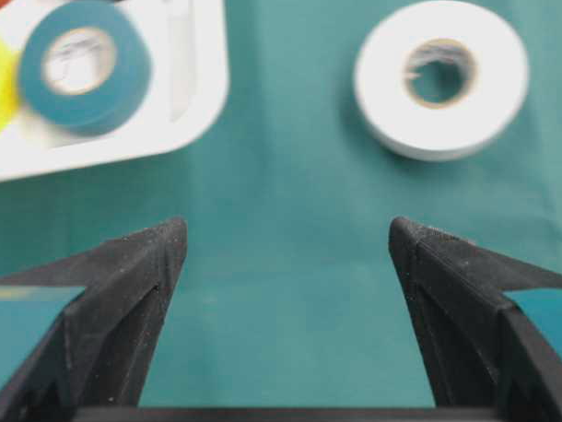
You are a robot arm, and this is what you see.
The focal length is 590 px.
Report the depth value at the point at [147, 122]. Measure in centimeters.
Measured from the camera, the point at [147, 122] is 31 centimeters away.
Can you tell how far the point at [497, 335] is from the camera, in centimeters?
Seen from the camera, the point at [497, 335] lies at a depth of 10 centimeters.
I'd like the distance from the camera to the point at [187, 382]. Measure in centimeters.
The point at [187, 382] is at a depth of 28 centimeters.
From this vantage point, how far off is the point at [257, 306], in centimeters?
Measured from the camera, the point at [257, 306] is 29 centimeters away.
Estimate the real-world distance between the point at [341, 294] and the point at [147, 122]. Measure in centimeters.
Between the point at [341, 294] and the point at [147, 122], the distance is 14 centimeters.
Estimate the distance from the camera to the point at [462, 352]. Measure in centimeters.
The distance from the camera to the point at [462, 352] is 13 centimeters.
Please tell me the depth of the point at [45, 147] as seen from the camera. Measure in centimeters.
The photo places the point at [45, 147] at a depth of 32 centimeters.
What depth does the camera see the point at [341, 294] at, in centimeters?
The camera is separated from the point at [341, 294] by 28 centimeters.
